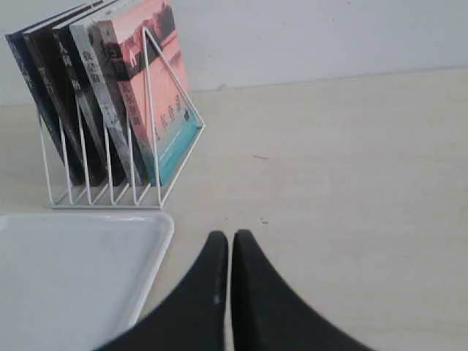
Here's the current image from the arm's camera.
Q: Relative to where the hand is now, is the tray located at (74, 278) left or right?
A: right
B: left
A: B
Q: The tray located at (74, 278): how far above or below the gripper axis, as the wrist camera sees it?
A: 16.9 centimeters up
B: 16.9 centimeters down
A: B
